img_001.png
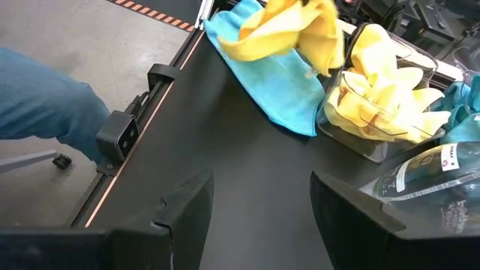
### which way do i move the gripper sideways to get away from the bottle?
left

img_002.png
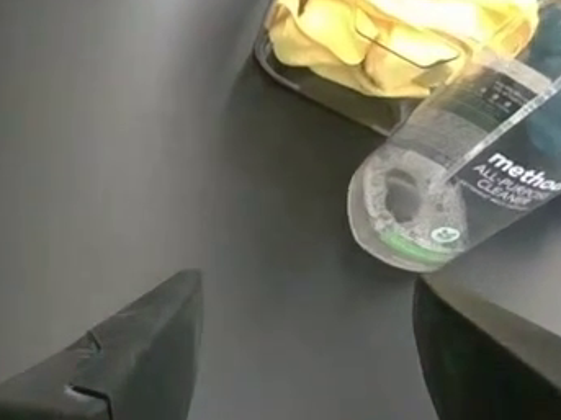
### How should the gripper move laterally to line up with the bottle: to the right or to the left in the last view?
right

